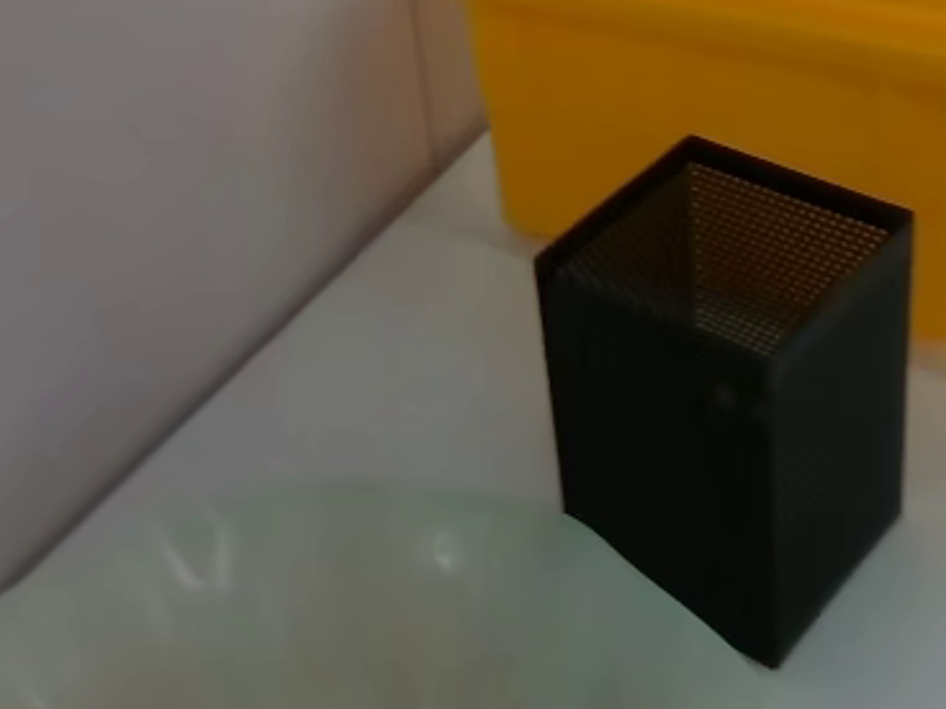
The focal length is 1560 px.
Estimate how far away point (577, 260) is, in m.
0.417
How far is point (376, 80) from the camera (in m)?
0.606
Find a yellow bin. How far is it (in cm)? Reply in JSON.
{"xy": [872, 78], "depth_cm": 46.7}
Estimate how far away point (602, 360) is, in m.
0.402
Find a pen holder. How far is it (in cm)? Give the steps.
Pixel: (723, 309)
Edges: (550, 393), (902, 409)
Span in pixels = √((902 - 550)² + (409 - 393)²) = 352 px
Actual span ≈ 9.6 cm
Depth = focal length · actual span / span in pixels = 1560 · 9.6 / 352 = 42.5 cm
